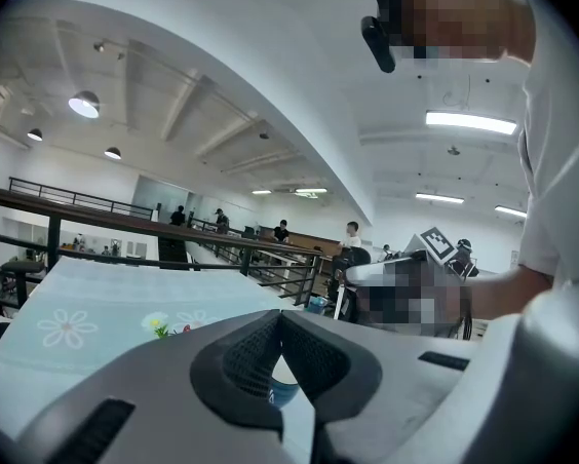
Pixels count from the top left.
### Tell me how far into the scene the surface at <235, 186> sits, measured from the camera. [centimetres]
The surface at <235, 186> sits about 623.3 centimetres away.

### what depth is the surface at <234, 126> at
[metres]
Roughly 3.486 metres.

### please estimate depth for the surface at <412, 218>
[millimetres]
Approximately 4419 millimetres.

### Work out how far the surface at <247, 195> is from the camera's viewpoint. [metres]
Somewhere near 6.646 metres.

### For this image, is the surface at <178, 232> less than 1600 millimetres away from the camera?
Yes

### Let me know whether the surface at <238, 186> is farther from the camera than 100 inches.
Yes

